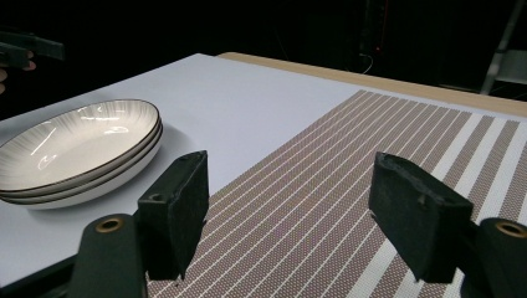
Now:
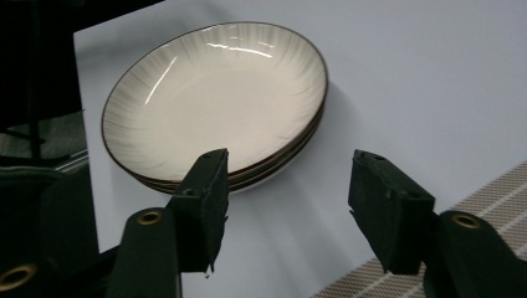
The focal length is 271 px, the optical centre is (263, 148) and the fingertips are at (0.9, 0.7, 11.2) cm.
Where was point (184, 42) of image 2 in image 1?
[64, 119]
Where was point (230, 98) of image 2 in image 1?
[101, 149]
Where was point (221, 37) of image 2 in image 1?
[95, 113]
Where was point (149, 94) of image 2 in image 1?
[30, 155]
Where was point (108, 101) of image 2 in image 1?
out of view
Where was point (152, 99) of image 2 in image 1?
[32, 158]
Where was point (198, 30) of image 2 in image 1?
[74, 109]
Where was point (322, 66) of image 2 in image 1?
[157, 114]
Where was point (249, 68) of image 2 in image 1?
[117, 130]
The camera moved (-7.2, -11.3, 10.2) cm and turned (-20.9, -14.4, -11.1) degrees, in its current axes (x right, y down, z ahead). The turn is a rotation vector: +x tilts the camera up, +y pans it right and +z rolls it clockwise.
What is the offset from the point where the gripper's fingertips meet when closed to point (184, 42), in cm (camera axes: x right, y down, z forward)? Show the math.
Same point in image 1: (64, 119)
Lens distortion: small
Without the rotation = (64, 119) rotated by (20.9, 14.4, 11.1) degrees = (155, -11)
Parallax in y = -11 - 42 = -53 px
Pixels from centre = -11 - 148 = -159 px
Depth = (focal length * move down - pixels from centre * move ahead) / parallax = (271 * (-11.3) - (-159) * 10.2) / (-53) = (-3062.3 - (-1621.8)) / (-53) = -1440.5 / (-53) = 27.2 cm
Right of the camera = (x - centre x) * depth / focal length = (184 - 263) * 27.2 / 271 = -7.9 cm
Down from the camera = (y - centre y) * depth / focal length = (42 - 148) * 27.2 / 271 = -10.6 cm
From the fingertips = (right, down, depth) - fingertips = (-7.9, -10.6, 27.2) - (0.9, 0.7, 11.2) = (-8.8, -11.3, 16.0) cm
Between the fingers? no
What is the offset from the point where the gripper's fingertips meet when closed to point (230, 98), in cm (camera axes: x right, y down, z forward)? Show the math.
Same point in image 1: (101, 149)
Lens distortion: small
Without the rotation = (101, 149) rotated by (20.9, 14.4, 11.1) degrees = (186, 26)
Parallax in y = 26 - 98 = -72 px
Pixels from centre = 26 - 148 = -122 px
Depth = (focal length * move down - pixels from centre * move ahead) / parallax = (271 * (-11.3) - (-122) * 10.2) / (-72) = (-3062.3 - (-1244.4)) / (-72) = -1817.9 / (-72) = 25.2 cm
Right of the camera = (x - centre x) * depth / focal length = (230 - 263) * 25.2 / 271 = -3.1 cm
Down from the camera = (y - centre y) * depth / focal length = (98 - 148) * 25.2 / 271 = -4.6 cm
From the fingertips = (right, down, depth) - fingertips = (-3.1, -4.6, 25.2) - (0.9, 0.7, 11.2) = (-4.0, -5.3, 14.0) cm
Between the fingers? no
